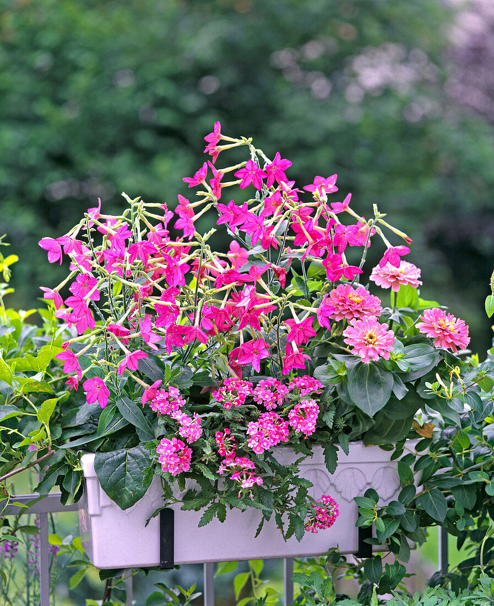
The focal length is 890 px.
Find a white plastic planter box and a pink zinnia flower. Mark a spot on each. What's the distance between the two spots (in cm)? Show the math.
White plastic planter box: at (239, 528), depth ≈ 145.1 cm
Pink zinnia flower: at (444, 329), depth ≈ 139.8 cm
Offset in the image plane ≈ 45.9 cm
Depth offset = 145.1 - 139.8 = 5.3 cm
Straight-line distance = sqrt(offset in the image plane^2 + depth offset^2) = sqrt(45.9^2 + 5.3^2) = 46.2 cm
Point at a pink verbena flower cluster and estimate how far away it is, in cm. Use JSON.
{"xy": [241, 471], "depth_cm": 135.8}
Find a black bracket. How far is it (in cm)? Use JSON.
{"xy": [166, 539], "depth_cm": 141.1}
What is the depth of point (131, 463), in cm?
135.5
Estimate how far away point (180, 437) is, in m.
1.363
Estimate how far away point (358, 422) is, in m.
1.430
